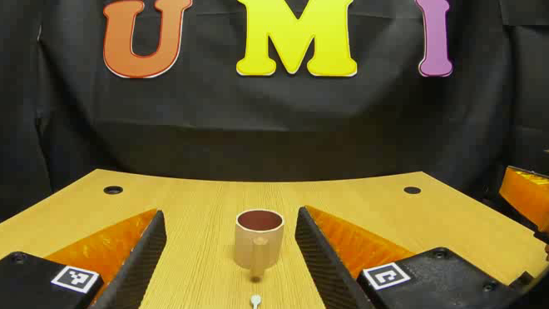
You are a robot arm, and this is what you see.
[INFO] camera depth of the spot at <174, 77>: 65.5 cm.
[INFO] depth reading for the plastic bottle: Not found.
[INFO] tan cup in frame: Yes.
